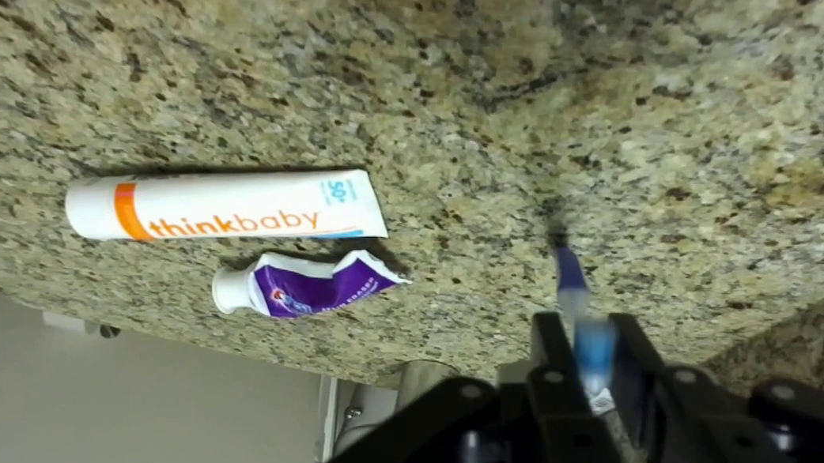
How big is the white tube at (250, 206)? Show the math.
True size ≈ 15.9 cm
Edge pixels: (66, 212), (377, 203)
Apparent size = √((377 − 66)² + (212 − 203)²) = 311 px
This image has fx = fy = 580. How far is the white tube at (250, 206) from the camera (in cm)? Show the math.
Depth = focal length × true size ÷ apparent size = 580 × 15.9 ÷ 311 = 29.7 cm
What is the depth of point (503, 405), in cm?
12.5
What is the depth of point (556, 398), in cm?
11.9
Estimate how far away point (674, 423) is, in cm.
11.9
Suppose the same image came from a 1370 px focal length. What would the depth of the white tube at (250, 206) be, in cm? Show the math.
Depth = focal length × true size ÷ apparent size = 1370 × 15.9 ÷ 311 = 70.0 cm
